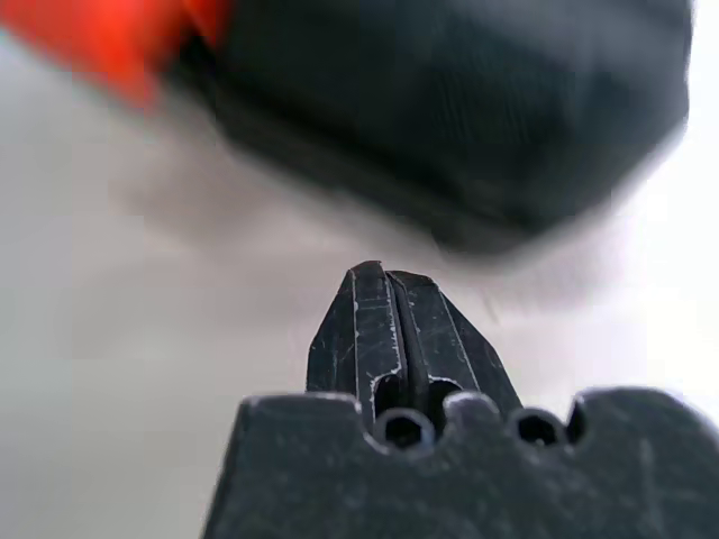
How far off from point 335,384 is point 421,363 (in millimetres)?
13

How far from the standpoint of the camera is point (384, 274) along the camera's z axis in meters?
0.084

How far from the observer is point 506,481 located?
0.042 meters

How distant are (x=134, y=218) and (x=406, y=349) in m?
0.089

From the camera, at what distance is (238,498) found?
0.041 m

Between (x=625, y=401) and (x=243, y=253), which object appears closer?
(x=625, y=401)

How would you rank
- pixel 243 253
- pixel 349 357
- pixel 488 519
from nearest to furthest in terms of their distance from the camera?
pixel 488 519 < pixel 349 357 < pixel 243 253

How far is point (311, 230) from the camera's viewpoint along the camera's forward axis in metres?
0.122

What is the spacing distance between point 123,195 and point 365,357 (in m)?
0.092

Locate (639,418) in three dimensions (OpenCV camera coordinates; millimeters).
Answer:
(30, 16, 46)

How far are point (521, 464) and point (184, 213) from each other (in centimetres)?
10.5

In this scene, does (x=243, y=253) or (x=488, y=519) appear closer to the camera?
(x=488, y=519)

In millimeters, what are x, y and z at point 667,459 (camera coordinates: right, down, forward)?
(30, 19, 42)

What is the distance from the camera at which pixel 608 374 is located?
0.451 feet

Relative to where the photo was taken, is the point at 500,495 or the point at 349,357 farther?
the point at 349,357

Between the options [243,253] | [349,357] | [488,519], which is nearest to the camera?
[488,519]

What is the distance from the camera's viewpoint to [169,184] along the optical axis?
122 mm

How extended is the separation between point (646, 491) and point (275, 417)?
3.6 centimetres

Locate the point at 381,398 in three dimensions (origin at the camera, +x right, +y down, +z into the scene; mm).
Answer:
(4, 18, 61)

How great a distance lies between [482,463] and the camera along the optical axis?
4.3 centimetres

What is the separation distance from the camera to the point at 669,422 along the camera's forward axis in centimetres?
4.6

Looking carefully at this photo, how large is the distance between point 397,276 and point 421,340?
0.067 ft

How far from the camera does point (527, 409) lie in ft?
0.170
